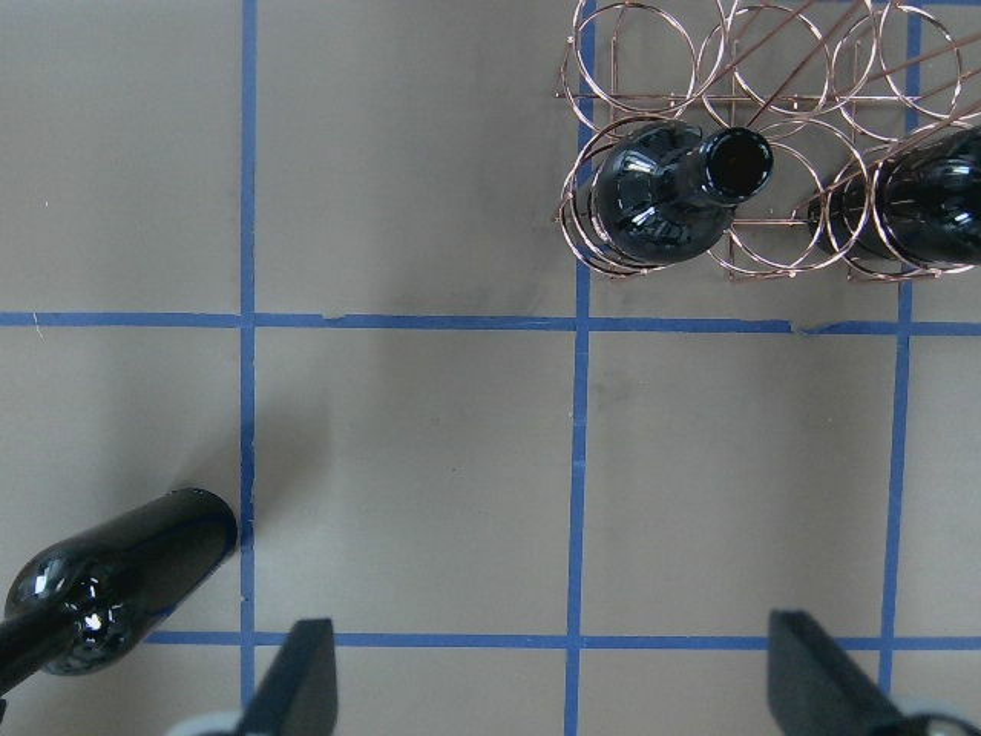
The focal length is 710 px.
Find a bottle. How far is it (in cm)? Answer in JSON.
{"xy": [662, 198], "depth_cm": 33.2}
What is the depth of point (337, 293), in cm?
51.9
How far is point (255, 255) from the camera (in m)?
0.517
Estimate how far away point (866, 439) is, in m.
0.527
